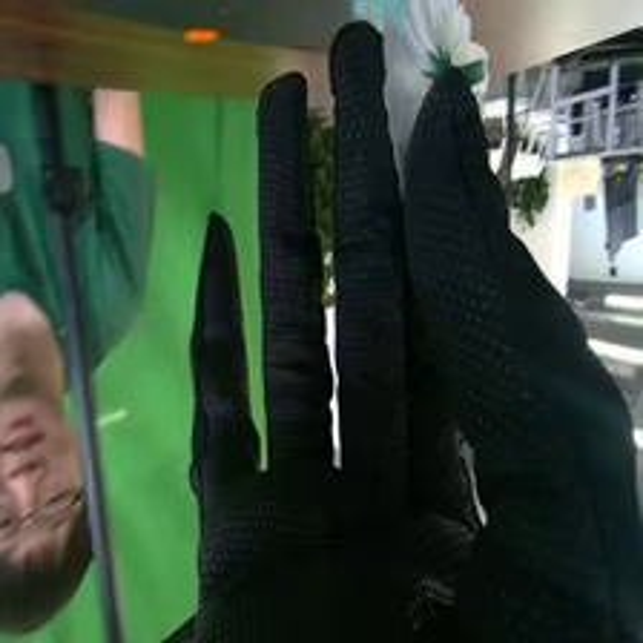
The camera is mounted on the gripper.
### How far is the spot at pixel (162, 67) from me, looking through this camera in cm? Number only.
29

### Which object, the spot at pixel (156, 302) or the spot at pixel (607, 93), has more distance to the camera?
spot at pixel (607, 93)

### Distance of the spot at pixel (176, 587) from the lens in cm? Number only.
125

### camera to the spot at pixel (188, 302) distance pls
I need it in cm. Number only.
119

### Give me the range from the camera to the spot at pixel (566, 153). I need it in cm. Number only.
195

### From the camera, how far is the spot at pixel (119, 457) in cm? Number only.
109

